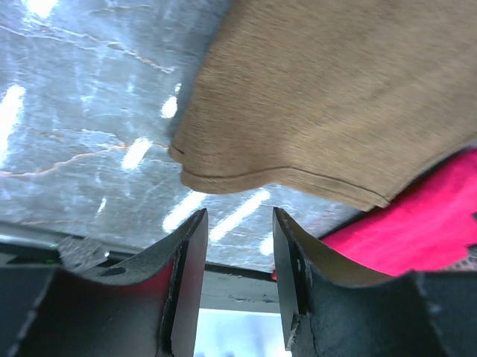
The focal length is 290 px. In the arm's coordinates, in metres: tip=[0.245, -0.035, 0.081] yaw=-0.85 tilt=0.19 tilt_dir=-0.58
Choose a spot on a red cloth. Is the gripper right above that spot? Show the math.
Red cloth: at (422, 232)
Where the gripper would land: (224, 147)
Gap right in the image ≈ 0.216 m
Gap up in the image ≈ -0.159 m
Image right, in the arm's axes = (cos(yaw), sin(yaw)) = (cos(-0.85), sin(-0.85)) = (0.660, -0.751)
Image up, in the arm's axes = (-sin(yaw), cos(yaw)) = (0.751, 0.660)
Move = gap right × image right + gap up × image up = 0.216 × (0.660, -0.751) + (-0.159) × (0.751, 0.660) = (0.023, -0.267) m
Goal = tip + move = (0.245, -0.035) + (0.023, -0.267) = (0.268, -0.302) m
Distance to move = √(0.023² + (-0.267)²) = 0.268 m
Lined up (within 0.02 m)? 0.268 ≥ 0.02, so no
